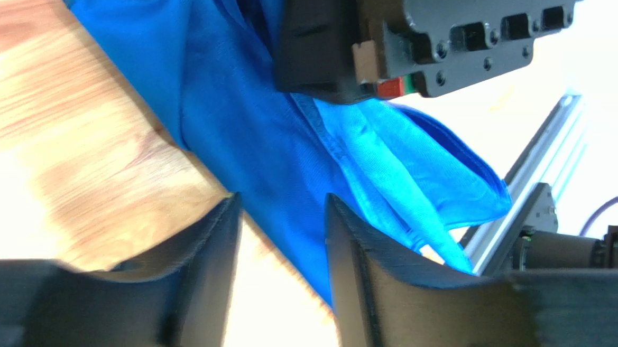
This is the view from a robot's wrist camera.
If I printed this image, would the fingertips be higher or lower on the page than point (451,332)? In the image, the fingertips appear higher than point (451,332).
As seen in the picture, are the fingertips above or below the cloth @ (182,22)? In the picture, the fingertips are below the cloth @ (182,22).
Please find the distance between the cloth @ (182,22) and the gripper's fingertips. It's 8.5 centimeters.
